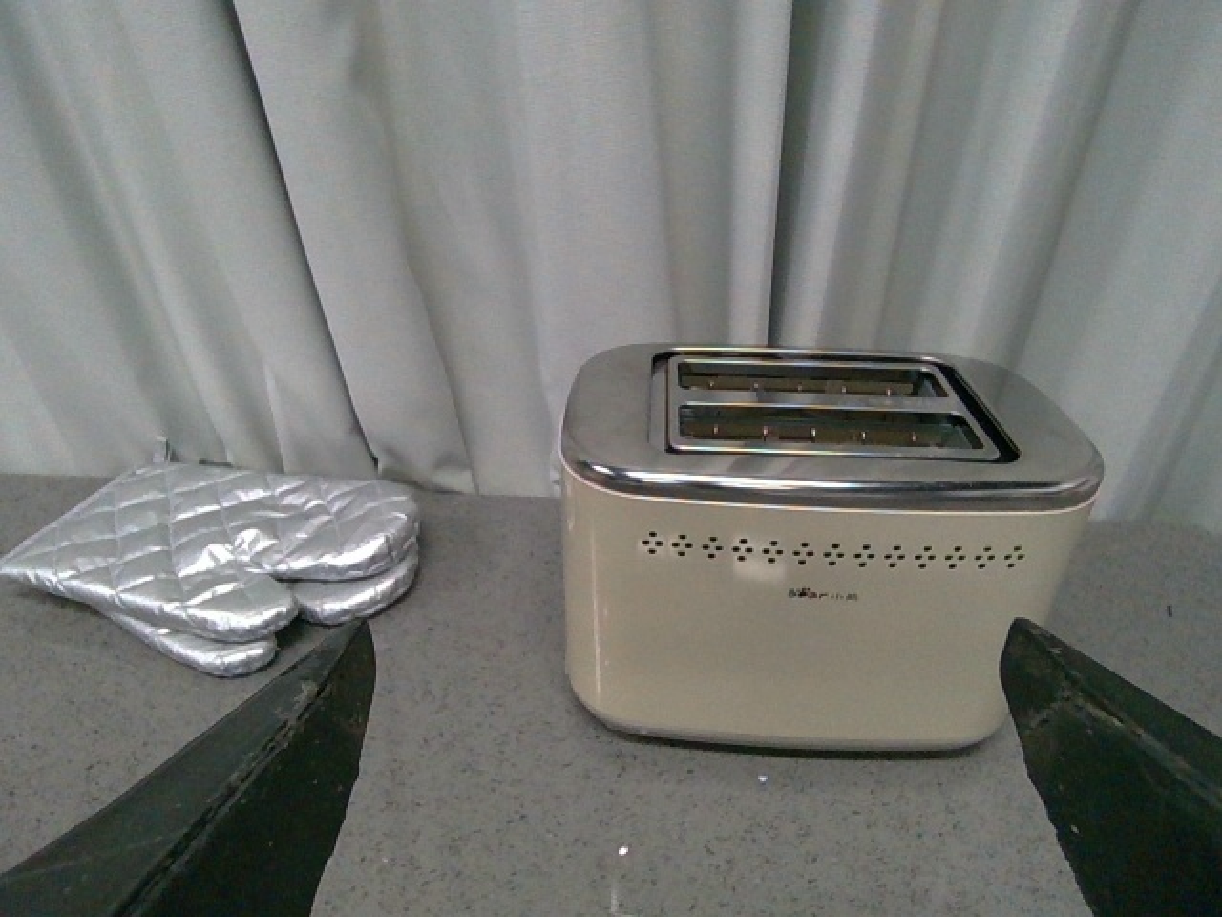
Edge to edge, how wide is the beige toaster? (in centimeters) 23.1 cm
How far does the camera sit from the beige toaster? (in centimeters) 33.1 cm
